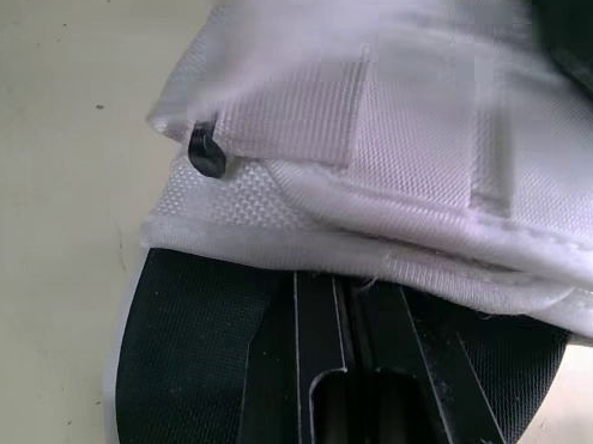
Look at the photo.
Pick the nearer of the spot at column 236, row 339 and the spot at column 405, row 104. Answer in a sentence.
Comparing the spot at column 236, row 339 with the spot at column 405, row 104, the nearer to the camera is the spot at column 405, row 104.

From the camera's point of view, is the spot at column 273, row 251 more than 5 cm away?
yes

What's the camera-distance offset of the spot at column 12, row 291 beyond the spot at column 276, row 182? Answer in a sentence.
Depth-wise, the spot at column 12, row 291 exceeds the spot at column 276, row 182 by 6.6 cm.

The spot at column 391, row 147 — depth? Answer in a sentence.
As far as I can tell, the spot at column 391, row 147 is 7.0 cm from the camera.

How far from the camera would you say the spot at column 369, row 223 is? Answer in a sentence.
The camera is separated from the spot at column 369, row 223 by 6.9 cm.

